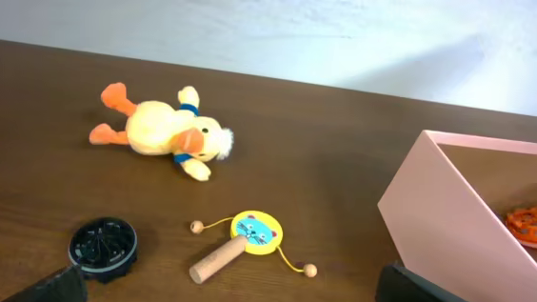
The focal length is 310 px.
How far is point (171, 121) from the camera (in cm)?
33.9
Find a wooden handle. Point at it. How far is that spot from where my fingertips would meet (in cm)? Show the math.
Where the fingertips would meet: at (230, 281), depth: about 9.5 cm
Wooden handle: at (209, 265), depth: about 24.9 cm
Forward = object depth - fingertip depth = 24.9 - 9.5 = 15.4 cm
Right of the fingertips: about -1.8 cm
Down from the fingertips: about 4.1 cm
Distance = sqrt(forward^2 + right^2 + down^2) = sqrt(15.4^2 + (-1.8)^2 + 4.1^2) = 16.0 cm
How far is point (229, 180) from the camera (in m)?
0.35
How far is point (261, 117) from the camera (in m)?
0.47
